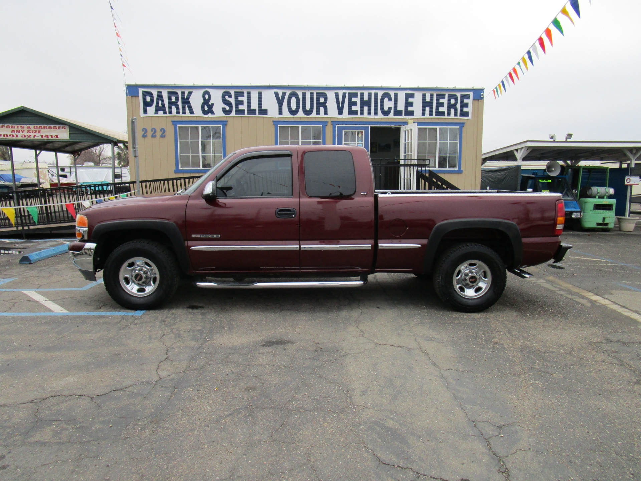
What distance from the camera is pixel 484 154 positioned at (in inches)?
775

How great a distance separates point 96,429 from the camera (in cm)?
273

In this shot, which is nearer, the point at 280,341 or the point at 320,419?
the point at 320,419

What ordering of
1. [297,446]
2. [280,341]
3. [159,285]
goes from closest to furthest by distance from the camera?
[297,446], [280,341], [159,285]

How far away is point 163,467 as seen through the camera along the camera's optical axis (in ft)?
7.79

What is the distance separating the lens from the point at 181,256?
491cm

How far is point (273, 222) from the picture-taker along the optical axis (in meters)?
4.87

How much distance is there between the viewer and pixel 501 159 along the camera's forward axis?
22.5 m

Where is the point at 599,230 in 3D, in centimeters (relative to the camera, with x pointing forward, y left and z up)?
(1545, -1028, 37)

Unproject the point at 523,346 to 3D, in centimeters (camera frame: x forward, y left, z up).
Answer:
(412, -200, -104)

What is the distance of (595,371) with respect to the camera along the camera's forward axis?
359 cm

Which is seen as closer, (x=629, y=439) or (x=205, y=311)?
(x=629, y=439)

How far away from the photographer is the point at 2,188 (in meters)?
29.1

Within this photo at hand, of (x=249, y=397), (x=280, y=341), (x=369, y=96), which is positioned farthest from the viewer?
(x=369, y=96)

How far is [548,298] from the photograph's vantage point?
19.3 feet

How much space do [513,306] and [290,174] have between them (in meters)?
3.36

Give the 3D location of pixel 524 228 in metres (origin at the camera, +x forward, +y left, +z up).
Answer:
(4.97, -2.42, 0.14)

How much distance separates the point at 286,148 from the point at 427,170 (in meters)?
9.44

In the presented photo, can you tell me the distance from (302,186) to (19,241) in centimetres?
990

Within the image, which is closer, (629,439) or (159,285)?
(629,439)

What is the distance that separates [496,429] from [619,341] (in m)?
2.42

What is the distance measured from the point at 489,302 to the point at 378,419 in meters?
2.79

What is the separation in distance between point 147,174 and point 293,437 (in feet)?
43.9
